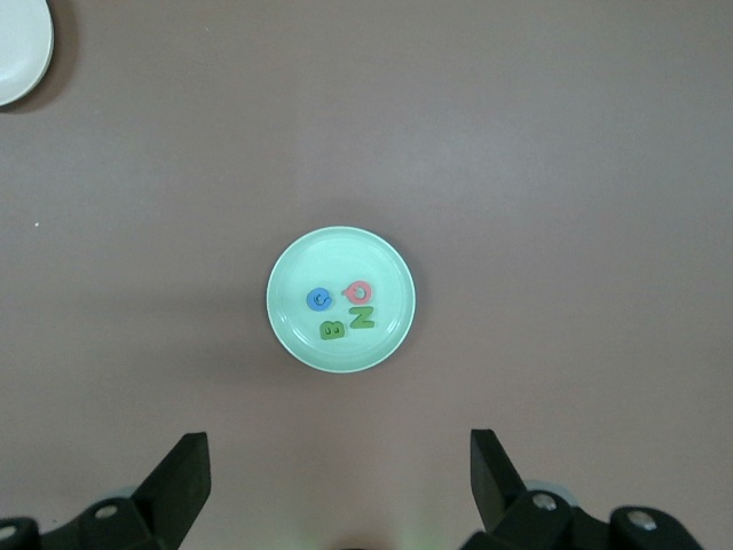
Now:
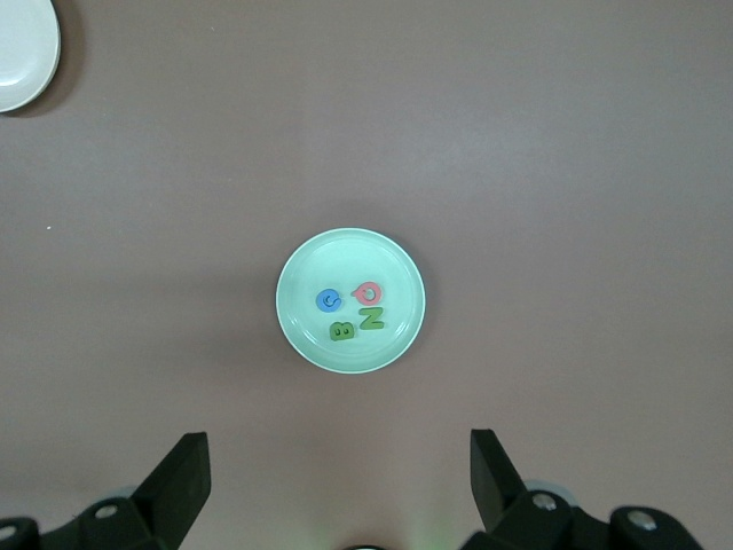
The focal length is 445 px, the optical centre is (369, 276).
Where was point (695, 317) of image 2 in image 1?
[681, 318]
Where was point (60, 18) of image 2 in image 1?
[53, 15]
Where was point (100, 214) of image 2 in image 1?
[90, 212]
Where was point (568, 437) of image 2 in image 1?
[557, 437]
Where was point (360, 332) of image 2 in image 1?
[350, 331]
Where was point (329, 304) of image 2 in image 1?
[319, 303]
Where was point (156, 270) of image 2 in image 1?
[146, 268]
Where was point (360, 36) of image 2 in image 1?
[352, 38]
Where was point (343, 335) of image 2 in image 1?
[333, 334]
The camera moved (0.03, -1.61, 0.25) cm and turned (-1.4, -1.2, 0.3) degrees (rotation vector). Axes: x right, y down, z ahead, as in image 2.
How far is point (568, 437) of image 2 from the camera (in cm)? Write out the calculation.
In image 1: (557, 437)
Lens distortion: small
With the camera's turn undone = (557, 437) rotated by (1.4, 1.2, -0.3) degrees = (567, 425)
Disparity in y = 425 − 437 = -12 px
Pixels from centre = 425 − 276 = 149 px
Depth = (focal length × move down − pixels from centre × move ahead) / disparity = (445 × (-1.61) − 149 × 0.25) / (-12) = (-716.45 − 37.25) / (-12) = -753.7 / (-12) = 62.8 cm
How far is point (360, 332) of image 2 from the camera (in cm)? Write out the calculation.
In image 1: (350, 331)
Lens distortion: small
With the camera's turn undone = (350, 331) rotated by (1.4, 1.2, -0.3) degrees = (360, 320)
Disparity in y = 320 − 332 = -12 px
Pixels from centre = 320 − 276 = 44 px
Depth = (focal length × move down − pixels from centre × move ahead) / disparity = (445 × (-1.61) − 44 × 0.25) / (-12) = (-716.45 − 11) / (-12) = -727.45 / (-12) = 60.6 cm
